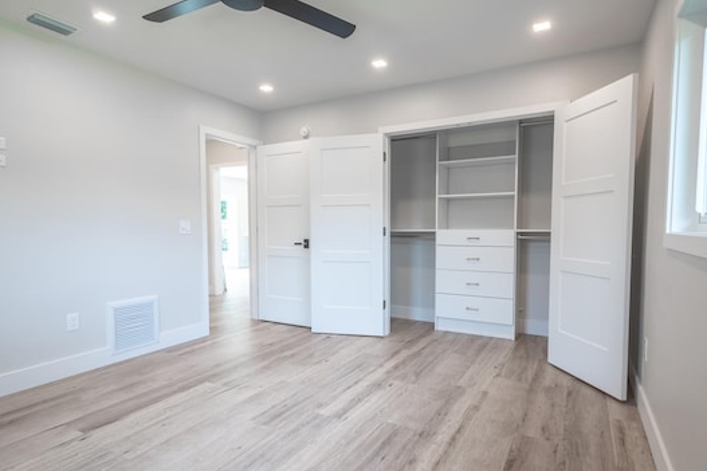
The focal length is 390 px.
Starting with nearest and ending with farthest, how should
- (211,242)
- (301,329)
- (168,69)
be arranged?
(168,69), (301,329), (211,242)

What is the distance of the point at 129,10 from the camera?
8.12 feet

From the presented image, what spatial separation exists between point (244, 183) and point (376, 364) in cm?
917

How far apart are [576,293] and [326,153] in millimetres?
2591

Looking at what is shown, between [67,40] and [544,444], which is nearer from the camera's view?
[544,444]

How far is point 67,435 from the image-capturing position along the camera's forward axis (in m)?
2.03

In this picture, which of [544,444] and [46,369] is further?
[46,369]

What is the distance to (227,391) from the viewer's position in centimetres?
262

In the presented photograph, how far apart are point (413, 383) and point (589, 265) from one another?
1.49m

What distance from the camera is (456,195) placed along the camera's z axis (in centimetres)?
412

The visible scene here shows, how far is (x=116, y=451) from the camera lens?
189cm

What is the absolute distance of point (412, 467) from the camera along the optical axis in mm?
1820

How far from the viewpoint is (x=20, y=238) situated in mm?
2603

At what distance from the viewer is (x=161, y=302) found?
3572 millimetres

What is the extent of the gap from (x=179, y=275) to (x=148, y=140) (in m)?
1.31

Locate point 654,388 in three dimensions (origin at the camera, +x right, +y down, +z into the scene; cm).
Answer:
(157, 81, 212)

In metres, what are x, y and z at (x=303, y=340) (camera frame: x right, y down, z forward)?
(-0.51, 1.06, 3.86)

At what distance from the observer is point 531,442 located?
2.06 meters

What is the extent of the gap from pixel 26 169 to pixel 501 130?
4.22 m

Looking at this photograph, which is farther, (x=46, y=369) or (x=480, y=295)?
(x=480, y=295)

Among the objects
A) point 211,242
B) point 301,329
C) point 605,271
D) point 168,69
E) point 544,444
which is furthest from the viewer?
point 211,242

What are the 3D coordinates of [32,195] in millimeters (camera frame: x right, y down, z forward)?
(-2326, -291, 2672)

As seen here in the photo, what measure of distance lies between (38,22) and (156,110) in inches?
41.8
